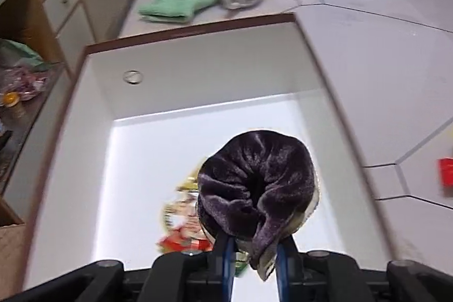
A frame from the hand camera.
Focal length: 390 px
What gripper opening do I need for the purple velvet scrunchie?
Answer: Approx. 4.6 centimeters
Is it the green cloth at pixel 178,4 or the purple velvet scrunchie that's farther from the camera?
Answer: The green cloth
